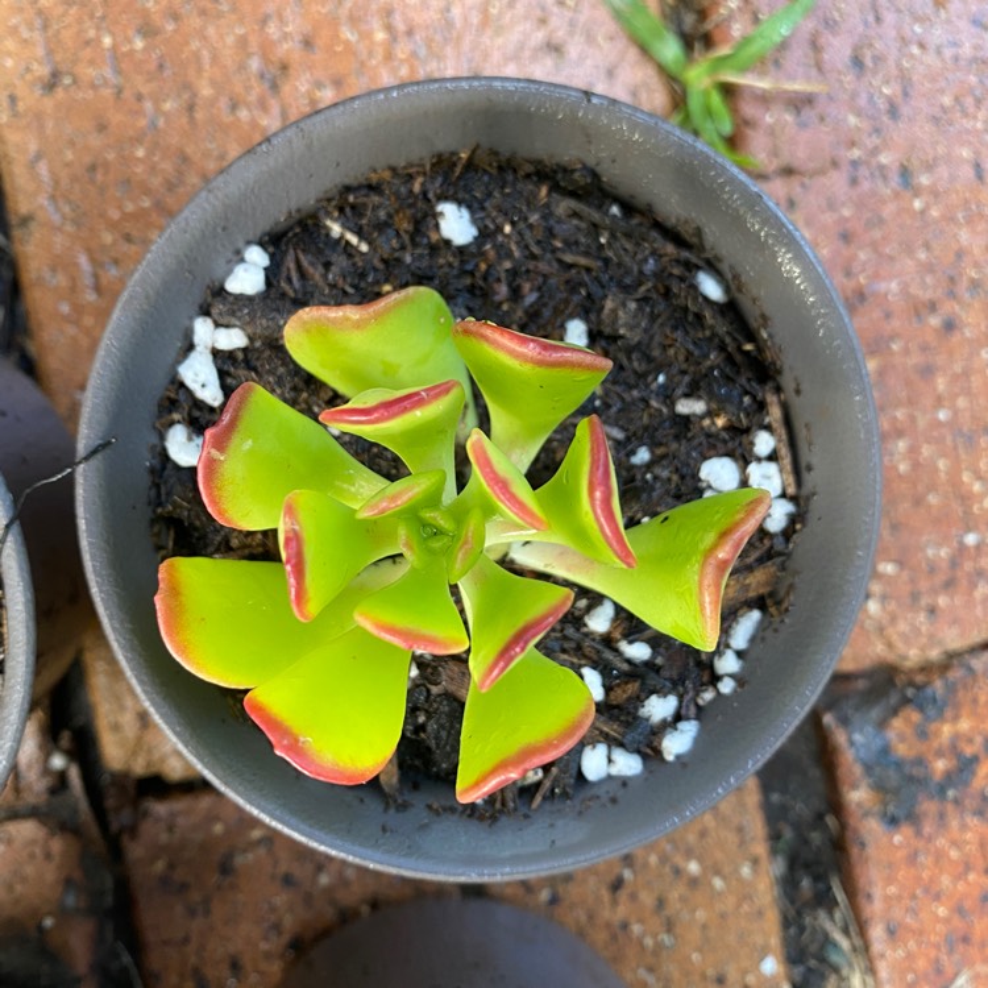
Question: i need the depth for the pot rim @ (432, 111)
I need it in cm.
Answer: The pot rim @ (432, 111) sits about 20.2 cm away.

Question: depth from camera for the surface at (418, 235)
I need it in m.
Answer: About 0.211 m.

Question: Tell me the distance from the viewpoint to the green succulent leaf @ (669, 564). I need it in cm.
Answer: Roughly 18.6 cm from the viewpoint.

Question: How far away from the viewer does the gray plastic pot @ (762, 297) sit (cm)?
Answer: The depth is 20.8 cm.

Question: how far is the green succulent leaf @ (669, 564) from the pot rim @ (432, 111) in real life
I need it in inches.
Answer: Roughly 2.6 in in a straight line.

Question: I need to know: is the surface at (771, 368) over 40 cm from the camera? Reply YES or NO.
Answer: NO

